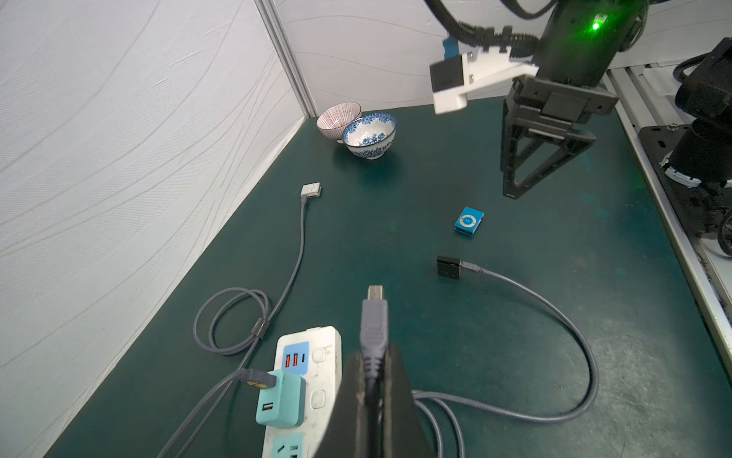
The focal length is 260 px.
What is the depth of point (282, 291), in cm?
41.2
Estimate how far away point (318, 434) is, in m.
0.251
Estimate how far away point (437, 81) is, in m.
0.245
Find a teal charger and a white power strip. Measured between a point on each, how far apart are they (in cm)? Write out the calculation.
Teal charger: pixel (280, 400), depth: about 23.7 cm
White power strip: pixel (317, 357), depth: about 29.9 cm
Difference in the image plane: about 2.4 cm
Depth difference = 29.9 - 23.7 = 6.2 cm
Total distance = sqrt(difference in the image plane^2 + depth difference^2) = sqrt(2.4^2 + 6.2^2) = 6.6 cm
